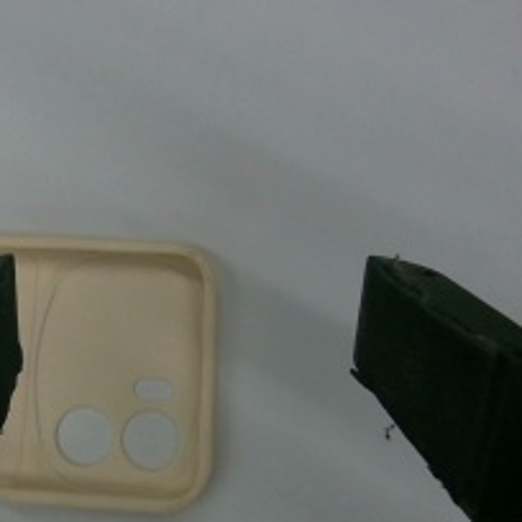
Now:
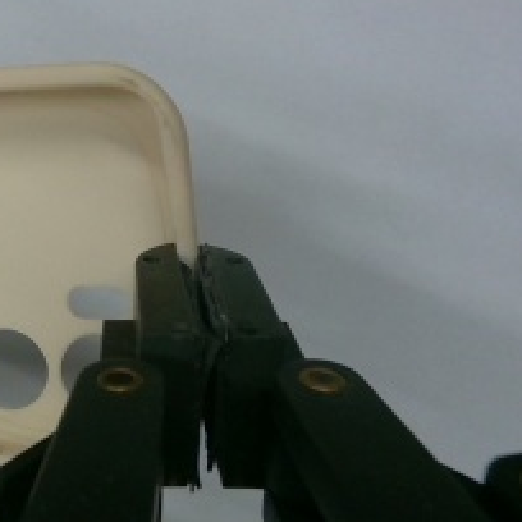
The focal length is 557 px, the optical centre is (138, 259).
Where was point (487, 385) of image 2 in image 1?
hidden
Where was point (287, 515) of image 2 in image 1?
on the gripper
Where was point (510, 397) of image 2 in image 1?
hidden
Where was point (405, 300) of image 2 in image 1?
hidden
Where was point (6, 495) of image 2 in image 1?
on the gripper
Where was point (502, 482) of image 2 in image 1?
on the gripper
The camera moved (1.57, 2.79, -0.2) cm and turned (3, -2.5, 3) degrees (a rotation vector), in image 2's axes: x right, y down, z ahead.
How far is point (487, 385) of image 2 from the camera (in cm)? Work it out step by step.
In image 1: hidden, so can't triangulate
Depth: about 16.0 cm
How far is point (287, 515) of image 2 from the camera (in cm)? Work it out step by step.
In image 1: it moves with the camera, so can't triangulate
Depth: about 6.9 cm
